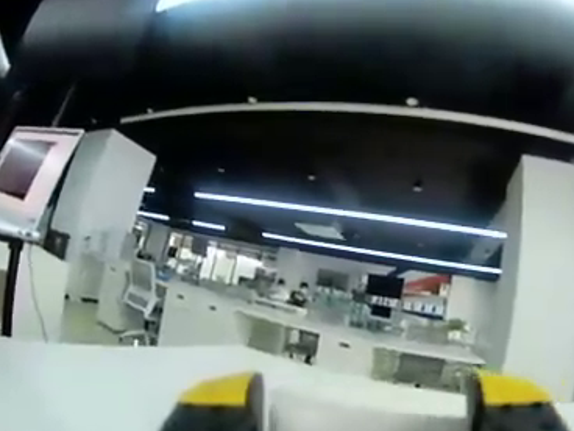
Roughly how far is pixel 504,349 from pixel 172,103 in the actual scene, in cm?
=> 419 cm
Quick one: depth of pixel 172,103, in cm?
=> 355 cm
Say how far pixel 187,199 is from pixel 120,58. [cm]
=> 281 cm
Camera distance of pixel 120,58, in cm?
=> 295 cm
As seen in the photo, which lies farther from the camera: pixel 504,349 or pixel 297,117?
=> Pixel 297,117
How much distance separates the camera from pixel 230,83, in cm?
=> 299 cm
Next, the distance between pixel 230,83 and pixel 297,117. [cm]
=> 77 cm
